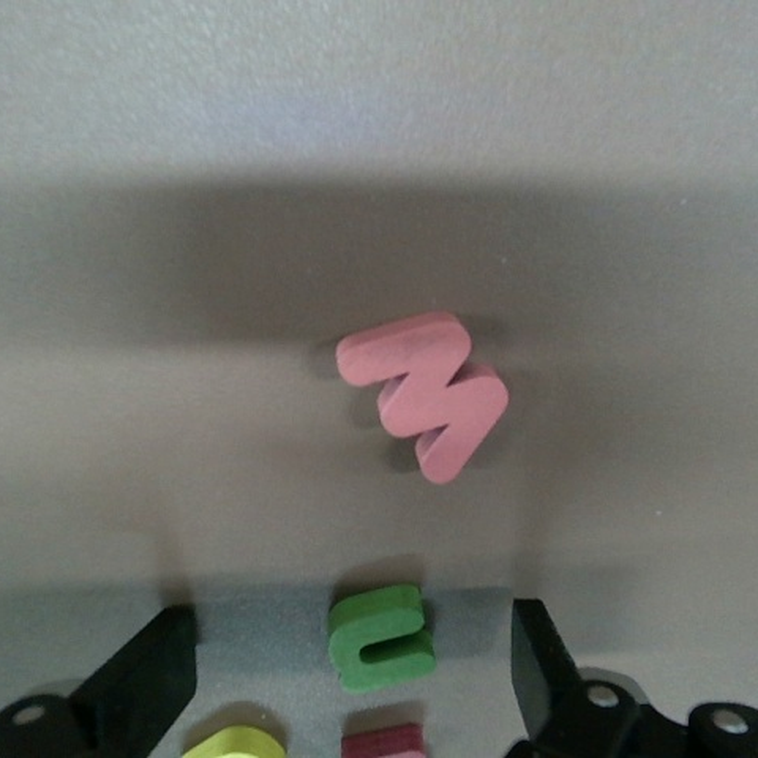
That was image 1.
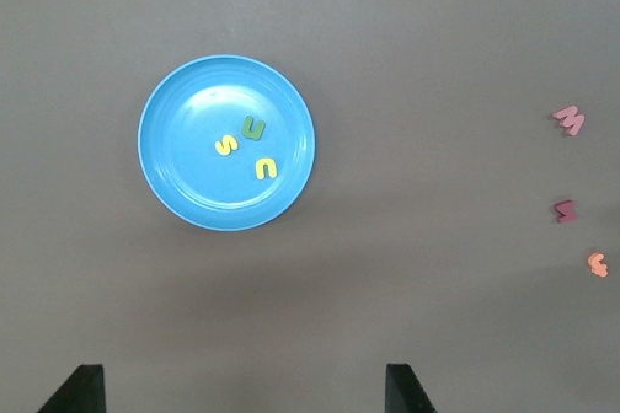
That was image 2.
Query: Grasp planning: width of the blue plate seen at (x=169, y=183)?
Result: 197 mm
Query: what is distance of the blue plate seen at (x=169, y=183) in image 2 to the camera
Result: Roughly 547 mm.
